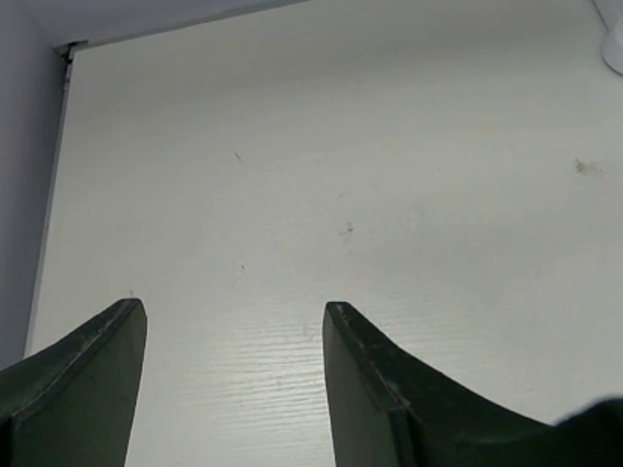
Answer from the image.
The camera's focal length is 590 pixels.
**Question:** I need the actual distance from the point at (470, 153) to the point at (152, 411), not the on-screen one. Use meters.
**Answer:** Around 0.338 metres.

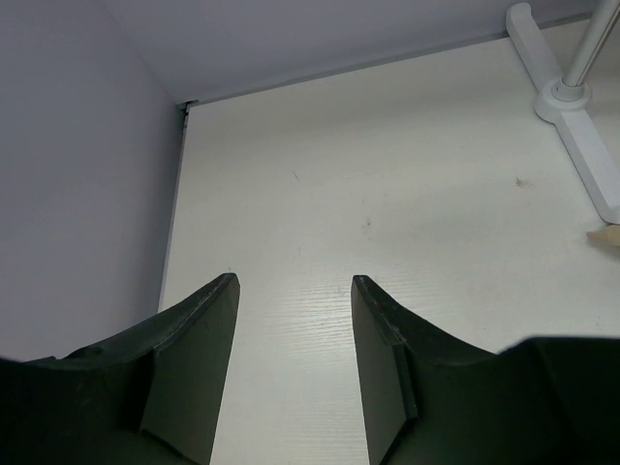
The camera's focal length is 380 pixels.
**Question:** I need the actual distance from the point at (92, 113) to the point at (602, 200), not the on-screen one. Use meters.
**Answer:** Around 0.617 metres.

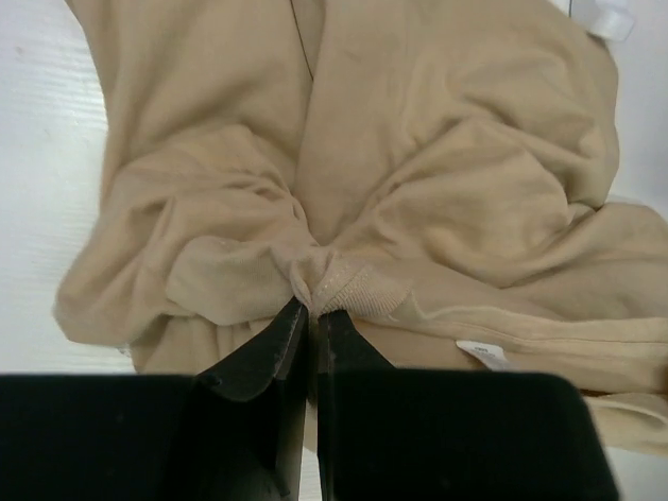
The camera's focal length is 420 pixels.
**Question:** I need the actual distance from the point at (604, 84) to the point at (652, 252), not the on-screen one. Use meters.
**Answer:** Around 0.121 metres.

